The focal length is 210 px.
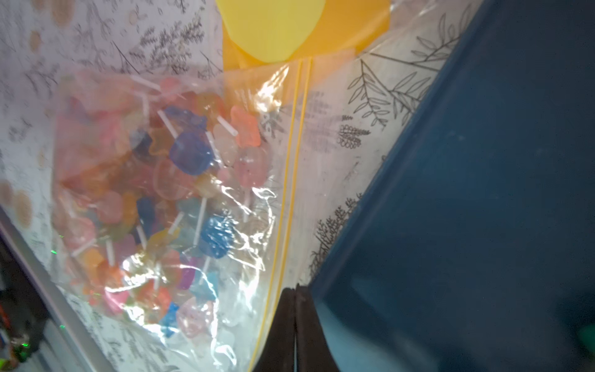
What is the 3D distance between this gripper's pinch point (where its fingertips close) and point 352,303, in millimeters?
31

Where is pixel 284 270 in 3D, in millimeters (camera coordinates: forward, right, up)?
(119, -5, -47)

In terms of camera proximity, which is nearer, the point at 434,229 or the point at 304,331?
the point at 304,331

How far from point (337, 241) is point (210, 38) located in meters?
0.136

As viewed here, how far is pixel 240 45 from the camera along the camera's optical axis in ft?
0.327

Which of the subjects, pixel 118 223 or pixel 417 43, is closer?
pixel 417 43

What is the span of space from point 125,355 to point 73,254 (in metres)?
0.095

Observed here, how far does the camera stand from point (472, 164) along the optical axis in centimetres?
8.3

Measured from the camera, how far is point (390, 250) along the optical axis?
0.316 feet

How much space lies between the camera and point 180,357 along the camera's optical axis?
0.152 meters

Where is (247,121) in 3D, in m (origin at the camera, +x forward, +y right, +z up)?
(0.114, -0.025, 0.031)

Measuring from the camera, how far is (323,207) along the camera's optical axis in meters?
0.109

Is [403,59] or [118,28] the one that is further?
[118,28]

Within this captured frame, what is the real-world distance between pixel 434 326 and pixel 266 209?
0.094 m

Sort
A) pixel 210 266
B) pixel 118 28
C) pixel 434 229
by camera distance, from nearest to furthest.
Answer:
1. pixel 434 229
2. pixel 210 266
3. pixel 118 28

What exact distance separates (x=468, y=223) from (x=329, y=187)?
0.192ft

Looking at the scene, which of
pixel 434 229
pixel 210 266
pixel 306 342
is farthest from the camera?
pixel 210 266

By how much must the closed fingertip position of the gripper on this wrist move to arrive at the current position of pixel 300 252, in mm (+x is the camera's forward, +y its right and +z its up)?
(20, 3, 14)

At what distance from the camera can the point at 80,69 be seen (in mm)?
178

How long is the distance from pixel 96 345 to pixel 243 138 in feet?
0.786

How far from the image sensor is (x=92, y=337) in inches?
7.62

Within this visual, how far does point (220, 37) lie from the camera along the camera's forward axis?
0.127 metres

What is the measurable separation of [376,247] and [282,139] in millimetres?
70

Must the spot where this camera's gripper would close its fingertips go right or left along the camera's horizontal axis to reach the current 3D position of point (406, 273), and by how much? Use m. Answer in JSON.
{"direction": "right", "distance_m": 0.050}

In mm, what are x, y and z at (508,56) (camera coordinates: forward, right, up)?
(77, 79, 43)

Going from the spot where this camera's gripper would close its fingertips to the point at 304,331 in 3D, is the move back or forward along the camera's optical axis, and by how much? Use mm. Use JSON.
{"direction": "back", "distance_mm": 26}

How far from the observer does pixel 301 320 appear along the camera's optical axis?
7.3 cm
